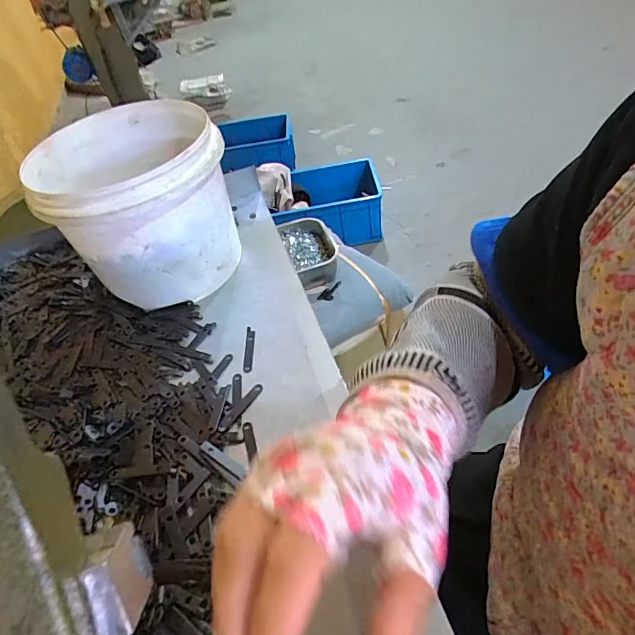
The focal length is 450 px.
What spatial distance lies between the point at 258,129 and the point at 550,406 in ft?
7.177

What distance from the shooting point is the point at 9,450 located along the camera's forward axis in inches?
3.88

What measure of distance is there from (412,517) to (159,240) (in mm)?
342

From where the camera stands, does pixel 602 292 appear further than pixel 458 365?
No

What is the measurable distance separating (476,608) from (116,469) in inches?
13.41

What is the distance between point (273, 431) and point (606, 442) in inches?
9.20

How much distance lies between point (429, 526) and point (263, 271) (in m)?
0.374

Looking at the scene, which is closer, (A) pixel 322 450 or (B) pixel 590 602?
(A) pixel 322 450

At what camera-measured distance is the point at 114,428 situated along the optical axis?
1.250 feet

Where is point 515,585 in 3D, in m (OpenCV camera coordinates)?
(0.157, 0.212, 0.355)

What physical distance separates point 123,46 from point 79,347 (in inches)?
95.46

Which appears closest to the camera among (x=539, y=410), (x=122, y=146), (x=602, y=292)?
(x=602, y=292)

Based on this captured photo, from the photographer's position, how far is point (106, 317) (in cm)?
47.8

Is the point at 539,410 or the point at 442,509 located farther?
the point at 539,410

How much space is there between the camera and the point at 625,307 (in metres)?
0.197

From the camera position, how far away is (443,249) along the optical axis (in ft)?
5.553

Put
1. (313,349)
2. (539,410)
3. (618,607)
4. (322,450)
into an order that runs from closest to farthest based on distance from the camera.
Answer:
1. (322,450)
2. (618,607)
3. (539,410)
4. (313,349)

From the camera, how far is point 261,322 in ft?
1.508

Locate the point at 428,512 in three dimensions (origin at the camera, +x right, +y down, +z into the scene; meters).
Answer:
(0.048, 0.084, 0.193)

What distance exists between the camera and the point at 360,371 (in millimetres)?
307

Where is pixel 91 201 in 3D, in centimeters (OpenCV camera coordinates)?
(-19.1, -9.8, 38.0)

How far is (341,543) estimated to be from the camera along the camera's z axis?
157 millimetres

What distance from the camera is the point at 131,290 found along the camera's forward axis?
0.470 metres
